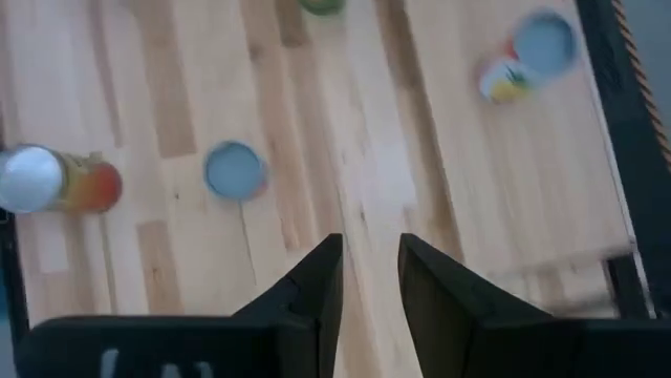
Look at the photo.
Question: If the arms must not cross, with one working from the image's left and the other from its right, which object goes to the left arm, the small can at [52, 180] or the pale blue-topped can at [234, 169]?
1) the small can 2) the pale blue-topped can
Answer: 1) the small can

Question: Scanning the photo from right to left, which object comes up first: the pale blue-topped can at [234, 169] or the small can at [52, 180]?
1) the small can 2) the pale blue-topped can
Answer: 2) the pale blue-topped can

